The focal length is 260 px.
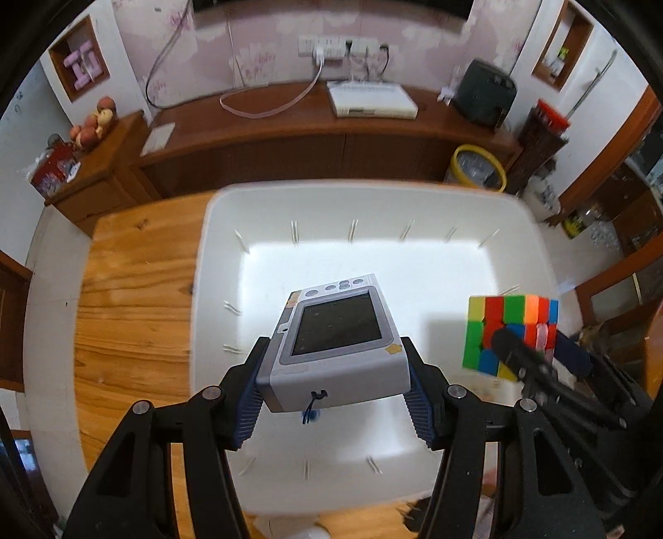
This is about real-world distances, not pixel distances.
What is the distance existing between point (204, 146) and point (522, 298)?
37.56 inches

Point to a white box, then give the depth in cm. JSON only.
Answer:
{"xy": [371, 100], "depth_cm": 77.2}

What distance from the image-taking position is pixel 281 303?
240mm

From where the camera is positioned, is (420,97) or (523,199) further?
(523,199)

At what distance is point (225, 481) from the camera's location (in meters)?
0.042

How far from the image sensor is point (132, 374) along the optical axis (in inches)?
7.82

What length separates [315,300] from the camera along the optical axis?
0.452 ft

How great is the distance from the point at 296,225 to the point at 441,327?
0.178 metres

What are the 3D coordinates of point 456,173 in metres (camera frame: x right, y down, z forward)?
(0.477, -0.401, 0.835)

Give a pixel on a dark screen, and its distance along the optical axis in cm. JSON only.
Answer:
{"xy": [336, 332], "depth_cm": 10.4}

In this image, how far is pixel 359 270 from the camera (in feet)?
0.847

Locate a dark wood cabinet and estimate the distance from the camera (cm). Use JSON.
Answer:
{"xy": [290, 137], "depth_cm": 78.1}

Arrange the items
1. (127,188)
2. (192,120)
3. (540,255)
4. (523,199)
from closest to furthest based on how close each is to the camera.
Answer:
1. (540,255)
2. (127,188)
3. (192,120)
4. (523,199)

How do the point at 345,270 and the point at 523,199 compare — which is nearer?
the point at 345,270

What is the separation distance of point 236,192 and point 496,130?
49.92 inches

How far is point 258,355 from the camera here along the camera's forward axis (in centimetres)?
10.1

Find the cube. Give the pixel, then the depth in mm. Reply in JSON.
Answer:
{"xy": [512, 319], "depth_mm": 126}

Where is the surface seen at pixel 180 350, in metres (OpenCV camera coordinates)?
(-0.153, 0.073, 0.216)

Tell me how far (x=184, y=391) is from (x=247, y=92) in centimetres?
112.5

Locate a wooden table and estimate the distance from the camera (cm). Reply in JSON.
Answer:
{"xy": [133, 299], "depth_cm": 22.9}

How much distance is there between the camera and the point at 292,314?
129 millimetres

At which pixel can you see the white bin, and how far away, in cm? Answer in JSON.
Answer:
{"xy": [373, 199], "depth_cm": 21.1}

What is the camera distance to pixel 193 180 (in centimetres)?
89.4
